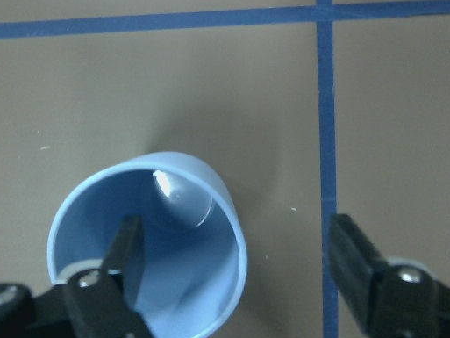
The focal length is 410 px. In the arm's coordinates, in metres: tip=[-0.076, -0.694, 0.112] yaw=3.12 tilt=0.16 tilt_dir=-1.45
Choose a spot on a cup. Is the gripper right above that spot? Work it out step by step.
Cup: pixel (202, 276)
Spot straight below the gripper: (235, 232)
Gap right in the image: about -0.015 m
Gap up in the image: about -0.033 m
Image right, in the arm's axes = (cos(yaw), sin(yaw)) = (cos(3.12), sin(3.12)) = (-1.000, 0.022)
Image up, in the arm's axes = (-sin(yaw), cos(yaw)) = (-0.022, -1.000)
Move = gap right * image right + gap up * image up = -0.015 * (-1.000, 0.022) + (-0.033) * (-0.022, -1.000) = (0.016, 0.033) m
Goal = tip + move = (-0.076, -0.694) + (0.016, 0.033) = (-0.060, -0.661) m
Distance to move = sqrt(0.016^2 + 0.033^2) = 0.037 m
Lined up (within 0.02 m)? 0.037 >= 0.02, so no
